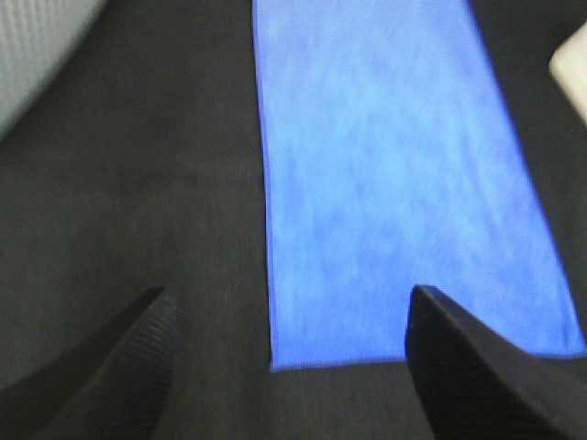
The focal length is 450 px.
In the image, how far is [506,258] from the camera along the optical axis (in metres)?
0.474

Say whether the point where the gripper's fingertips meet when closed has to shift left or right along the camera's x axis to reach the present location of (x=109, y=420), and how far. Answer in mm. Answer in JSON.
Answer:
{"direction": "left", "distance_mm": 31}

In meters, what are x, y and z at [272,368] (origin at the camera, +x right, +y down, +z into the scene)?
(-0.014, 0.124, 0.335)

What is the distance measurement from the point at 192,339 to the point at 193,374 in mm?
23

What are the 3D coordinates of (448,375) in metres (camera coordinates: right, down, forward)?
(0.033, 0.037, 0.096)

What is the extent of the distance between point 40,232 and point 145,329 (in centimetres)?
26.1

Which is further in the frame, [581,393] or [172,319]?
[172,319]

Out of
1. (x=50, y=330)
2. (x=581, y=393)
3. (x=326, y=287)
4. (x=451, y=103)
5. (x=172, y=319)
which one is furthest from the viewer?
(x=451, y=103)

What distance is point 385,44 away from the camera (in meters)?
0.554

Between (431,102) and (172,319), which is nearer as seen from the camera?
(172,319)

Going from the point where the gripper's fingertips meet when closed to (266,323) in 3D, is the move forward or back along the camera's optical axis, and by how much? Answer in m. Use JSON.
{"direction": "forward", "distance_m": 0.226}

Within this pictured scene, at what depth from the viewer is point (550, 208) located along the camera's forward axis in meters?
0.537

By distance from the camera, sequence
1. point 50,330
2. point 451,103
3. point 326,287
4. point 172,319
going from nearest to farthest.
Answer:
point 172,319
point 50,330
point 326,287
point 451,103

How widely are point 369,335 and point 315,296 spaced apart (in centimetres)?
5.5

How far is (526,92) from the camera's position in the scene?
2.055 ft

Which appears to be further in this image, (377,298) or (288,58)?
(288,58)

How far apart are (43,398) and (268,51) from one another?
446mm

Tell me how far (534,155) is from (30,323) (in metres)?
0.562

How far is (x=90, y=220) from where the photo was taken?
0.330 m

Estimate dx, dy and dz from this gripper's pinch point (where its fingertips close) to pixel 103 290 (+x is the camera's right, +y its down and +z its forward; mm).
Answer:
(-130, 30, 192)

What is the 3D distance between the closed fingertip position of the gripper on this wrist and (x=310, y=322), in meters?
0.249

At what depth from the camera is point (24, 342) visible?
0.927 feet

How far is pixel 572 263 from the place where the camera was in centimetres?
51.1

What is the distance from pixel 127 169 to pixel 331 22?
1.016 feet

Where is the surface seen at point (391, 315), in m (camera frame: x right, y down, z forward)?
(0.086, 0.100, 0.392)

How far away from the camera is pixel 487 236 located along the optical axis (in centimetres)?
47.8

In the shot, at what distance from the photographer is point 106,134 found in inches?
14.38
